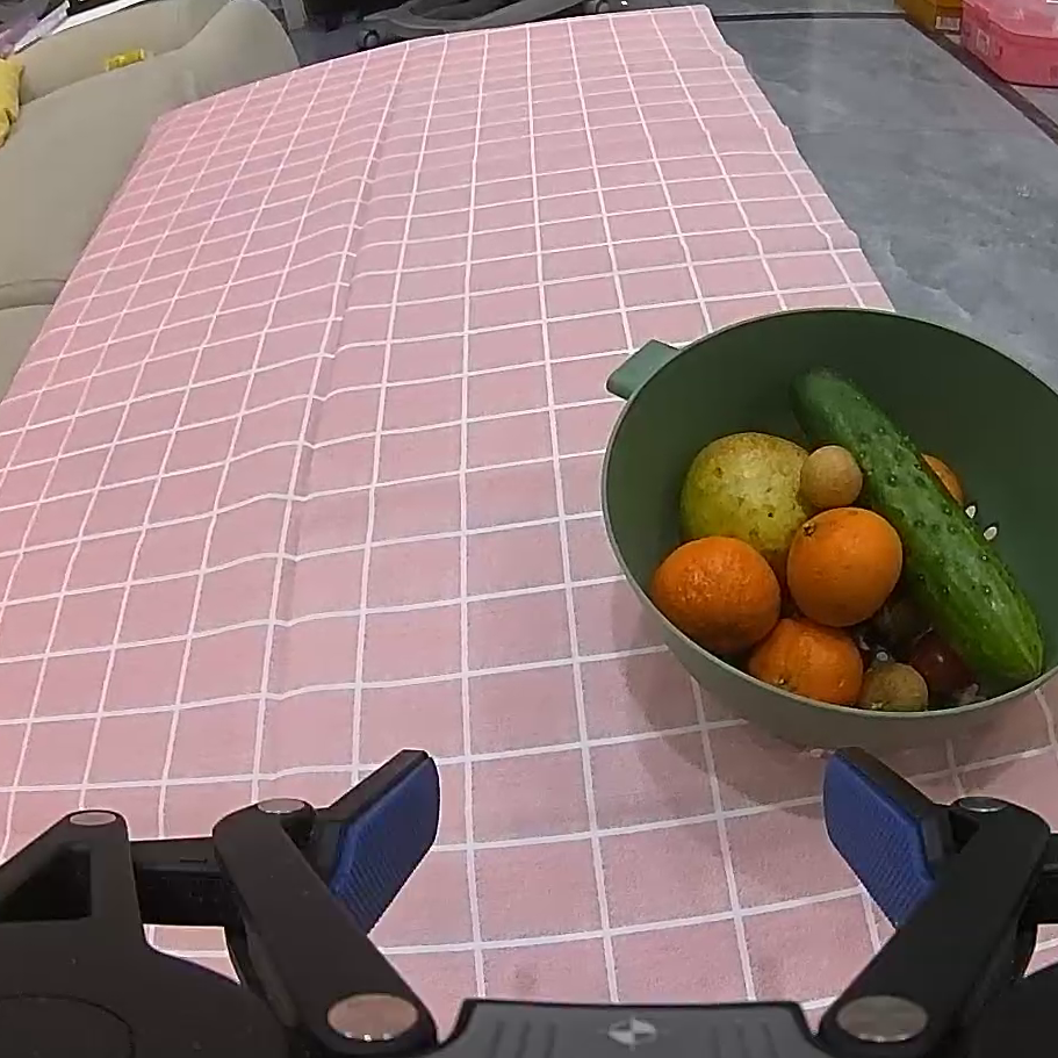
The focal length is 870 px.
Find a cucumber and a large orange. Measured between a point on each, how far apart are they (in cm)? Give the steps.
Cucumber: pixel (958, 573), depth ~ 29.8 cm
Large orange: pixel (848, 552), depth ~ 29.7 cm
Offset across the image ~ 4.3 cm
Depth offset = 29.8 - 29.7 = 0.1 cm
Total distance = sqrt(offset across the image**2 + depth offset**2) = sqrt(4.3**2 + 0.1**2) = 4.3 cm
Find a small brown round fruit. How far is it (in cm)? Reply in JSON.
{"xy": [829, 479], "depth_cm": 31.9}
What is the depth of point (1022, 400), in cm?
34.2
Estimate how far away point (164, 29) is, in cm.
108.8
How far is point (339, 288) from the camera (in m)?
0.541
